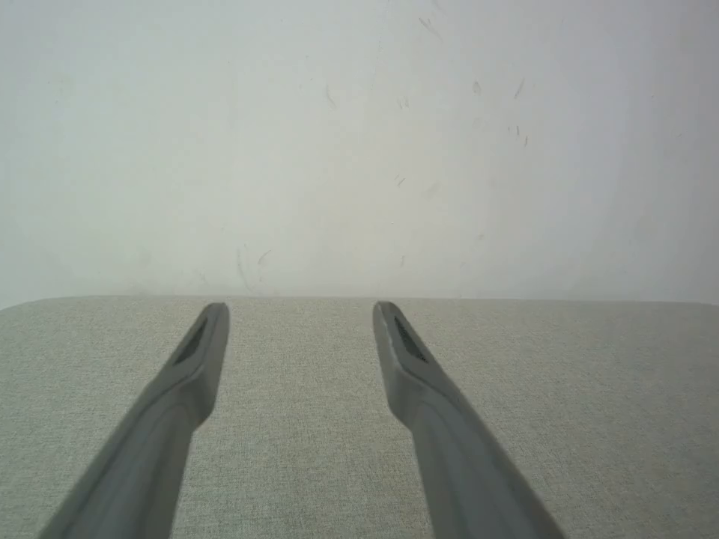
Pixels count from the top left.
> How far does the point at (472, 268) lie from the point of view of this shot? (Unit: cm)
66
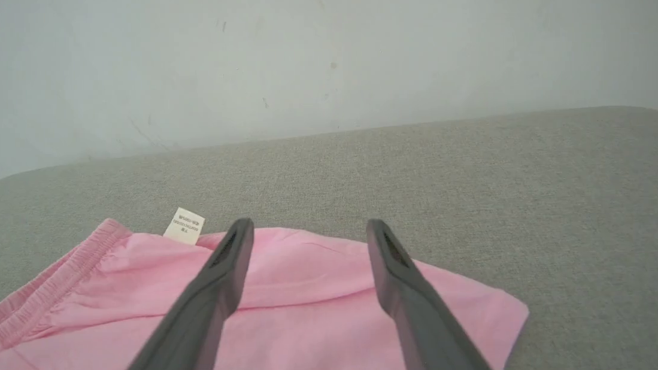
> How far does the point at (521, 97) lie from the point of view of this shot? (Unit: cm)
50
